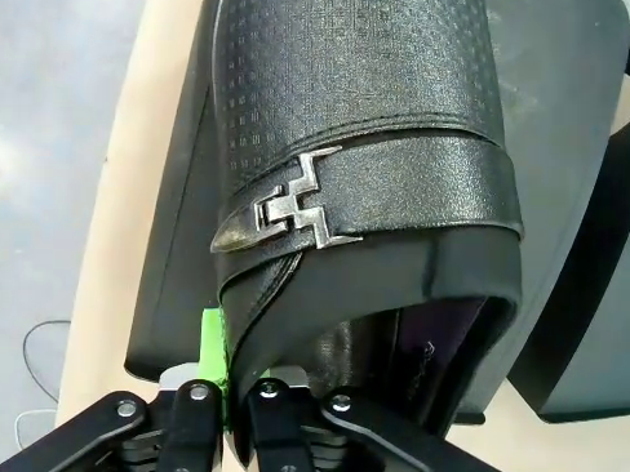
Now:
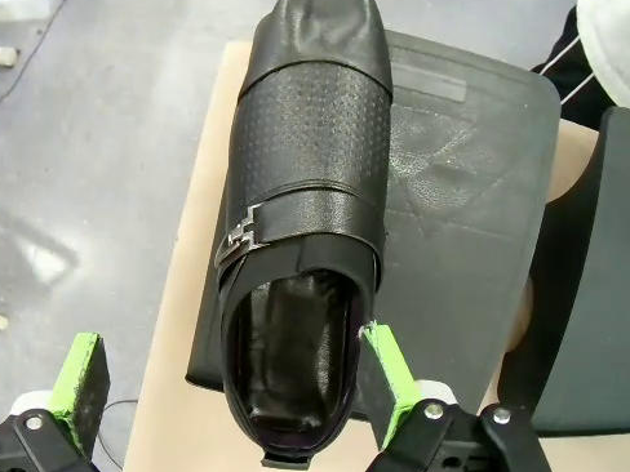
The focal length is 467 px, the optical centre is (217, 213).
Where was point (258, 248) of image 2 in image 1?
moved
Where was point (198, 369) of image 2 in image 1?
[141, 351]
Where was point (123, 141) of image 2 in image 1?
[45, 36]
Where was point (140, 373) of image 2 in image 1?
[65, 290]
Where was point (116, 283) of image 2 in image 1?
[37, 192]
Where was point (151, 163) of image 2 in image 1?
[75, 59]
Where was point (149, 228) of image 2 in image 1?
[72, 131]
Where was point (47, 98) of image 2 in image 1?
out of view
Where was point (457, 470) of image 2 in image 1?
on the gripper
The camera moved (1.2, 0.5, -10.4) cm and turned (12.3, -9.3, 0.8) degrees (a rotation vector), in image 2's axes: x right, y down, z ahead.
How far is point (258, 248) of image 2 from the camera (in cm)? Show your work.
Same point in image 1: it moved, so can't triangulate
Depth by eye: about 20.7 cm
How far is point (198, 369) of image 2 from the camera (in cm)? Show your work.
Same point in image 1: (141, 351)
Lens distortion: too large to triangulate
Depth by eye: about 30.4 cm
